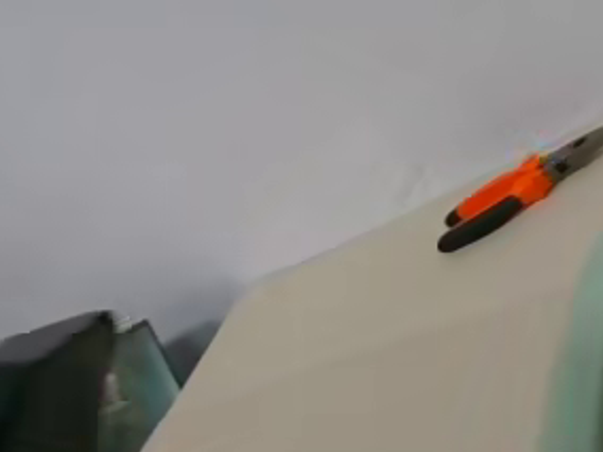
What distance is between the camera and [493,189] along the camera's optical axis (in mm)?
635

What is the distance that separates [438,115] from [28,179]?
498 mm

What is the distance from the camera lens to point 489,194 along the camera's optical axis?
63.6cm

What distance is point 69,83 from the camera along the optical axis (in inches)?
32.55

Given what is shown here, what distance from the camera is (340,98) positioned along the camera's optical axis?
2.340 feet

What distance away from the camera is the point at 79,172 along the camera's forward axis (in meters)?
0.91

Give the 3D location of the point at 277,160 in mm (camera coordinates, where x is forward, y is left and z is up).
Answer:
(786, 23, 60)

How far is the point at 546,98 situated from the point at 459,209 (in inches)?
4.13

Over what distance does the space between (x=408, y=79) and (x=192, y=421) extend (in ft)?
1.20

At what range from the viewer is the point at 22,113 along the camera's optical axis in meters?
0.88

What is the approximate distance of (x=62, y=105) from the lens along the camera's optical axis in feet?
2.79

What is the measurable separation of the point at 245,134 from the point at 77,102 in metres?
0.18

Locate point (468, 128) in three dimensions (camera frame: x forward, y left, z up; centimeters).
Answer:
(68.4, -13.4, 7.8)

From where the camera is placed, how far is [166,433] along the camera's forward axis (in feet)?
2.62

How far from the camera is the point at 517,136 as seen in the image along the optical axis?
670mm

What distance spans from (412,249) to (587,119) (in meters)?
0.17

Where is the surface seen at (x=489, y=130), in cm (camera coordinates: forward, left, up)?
(67.7, -15.0, 7.6)

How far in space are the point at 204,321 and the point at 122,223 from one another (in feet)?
0.51
